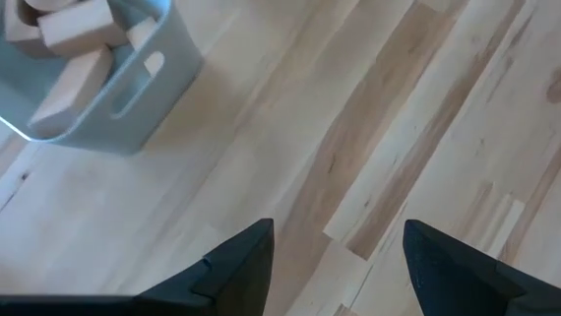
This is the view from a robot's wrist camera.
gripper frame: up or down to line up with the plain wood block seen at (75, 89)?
To aim directly at the plain wood block seen at (75, 89), the end effector must shift, in its own frame, up.
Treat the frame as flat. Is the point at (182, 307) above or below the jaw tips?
The point at (182, 307) appears below the jaw tips in the frame.
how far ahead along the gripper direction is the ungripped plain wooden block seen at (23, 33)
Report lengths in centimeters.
Measured along the approach axis, the fingertips are short of the ungripped plain wooden block seen at (23, 33) by 20.1 cm.
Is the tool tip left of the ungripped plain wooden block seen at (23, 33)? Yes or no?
no
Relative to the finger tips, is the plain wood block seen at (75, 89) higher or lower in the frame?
In the frame, the plain wood block seen at (75, 89) appears higher than the finger tips.
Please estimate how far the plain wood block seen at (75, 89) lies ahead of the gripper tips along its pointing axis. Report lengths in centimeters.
The fingertips would draw even with the plain wood block seen at (75, 89) after a forward move of 13.7 cm.
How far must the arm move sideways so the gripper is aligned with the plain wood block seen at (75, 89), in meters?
The left/right gap between the gripper fingers and the plain wood block seen at (75, 89) measures 0.182 m to the left.
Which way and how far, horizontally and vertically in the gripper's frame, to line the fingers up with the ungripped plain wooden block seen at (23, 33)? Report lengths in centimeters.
To center the ungripped plain wooden block seen at (23, 33) on the tool axis, the gripper moves 26.2 cm to the left and 8.1 cm up.
